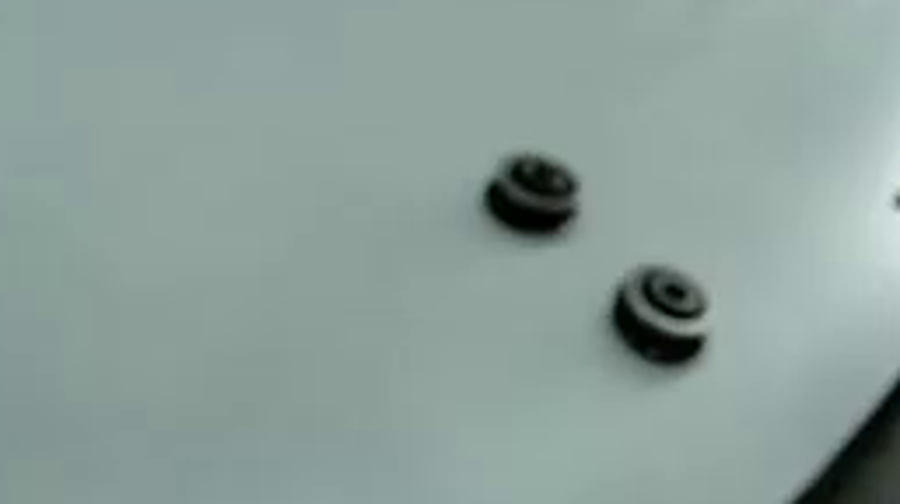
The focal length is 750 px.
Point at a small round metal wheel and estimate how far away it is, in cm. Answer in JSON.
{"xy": [656, 302], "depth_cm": 29.8}
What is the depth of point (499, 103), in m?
0.43
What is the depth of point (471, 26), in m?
0.51
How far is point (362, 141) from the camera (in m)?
0.36
